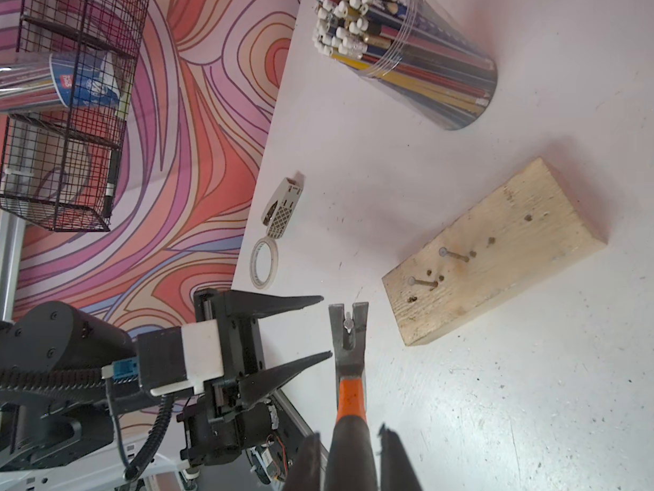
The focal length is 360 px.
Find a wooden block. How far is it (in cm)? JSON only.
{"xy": [522, 234], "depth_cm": 30.9}
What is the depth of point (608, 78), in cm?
30.8
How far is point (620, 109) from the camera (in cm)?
29.9
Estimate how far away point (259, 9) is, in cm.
69.0
